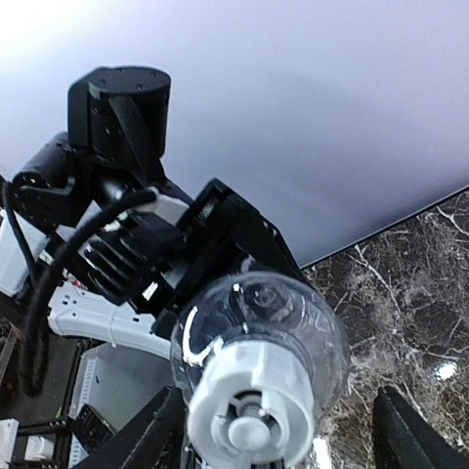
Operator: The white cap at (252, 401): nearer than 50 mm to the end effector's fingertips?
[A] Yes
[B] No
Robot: A
